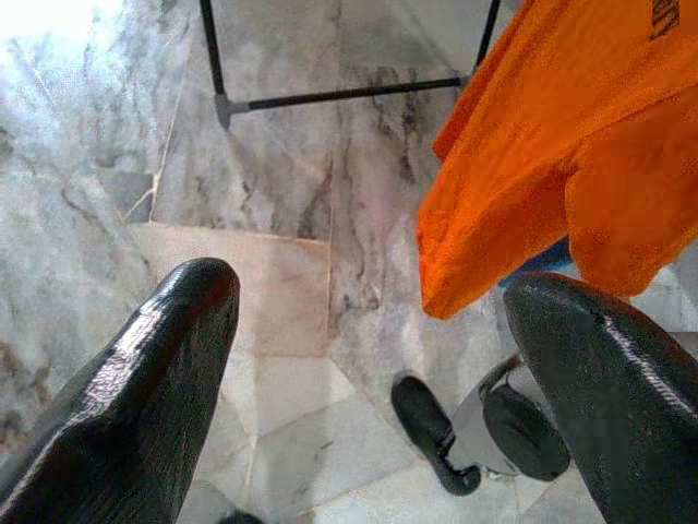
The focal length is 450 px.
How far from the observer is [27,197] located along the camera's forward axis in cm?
72.7

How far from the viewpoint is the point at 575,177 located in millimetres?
287

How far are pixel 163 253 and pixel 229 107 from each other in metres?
0.29

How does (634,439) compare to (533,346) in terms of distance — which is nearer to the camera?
(634,439)

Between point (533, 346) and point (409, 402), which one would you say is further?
point (409, 402)

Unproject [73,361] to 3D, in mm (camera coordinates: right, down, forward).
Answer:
(-409, 142, 649)

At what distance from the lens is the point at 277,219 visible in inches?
31.34

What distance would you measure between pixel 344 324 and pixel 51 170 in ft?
1.83

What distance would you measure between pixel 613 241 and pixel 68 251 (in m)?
0.75

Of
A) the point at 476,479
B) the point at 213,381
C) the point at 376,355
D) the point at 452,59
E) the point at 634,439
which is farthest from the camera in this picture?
the point at 452,59

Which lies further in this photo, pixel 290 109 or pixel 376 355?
pixel 290 109

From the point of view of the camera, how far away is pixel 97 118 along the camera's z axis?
807 mm

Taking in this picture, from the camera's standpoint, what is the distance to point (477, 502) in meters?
0.69

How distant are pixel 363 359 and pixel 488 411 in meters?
0.37

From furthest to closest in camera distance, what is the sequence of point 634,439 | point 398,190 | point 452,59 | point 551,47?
point 452,59
point 398,190
point 551,47
point 634,439

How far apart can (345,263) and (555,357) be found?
70.9 centimetres

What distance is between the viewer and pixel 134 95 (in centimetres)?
84.0

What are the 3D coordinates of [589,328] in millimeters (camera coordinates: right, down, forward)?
(40, 11, 75)

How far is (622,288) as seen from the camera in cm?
29.1

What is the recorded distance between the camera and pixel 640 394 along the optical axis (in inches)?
2.51

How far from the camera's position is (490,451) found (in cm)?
41.9

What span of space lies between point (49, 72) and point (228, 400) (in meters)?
0.69

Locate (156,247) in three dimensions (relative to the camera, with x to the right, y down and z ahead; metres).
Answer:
(-0.326, -0.028, 0.735)
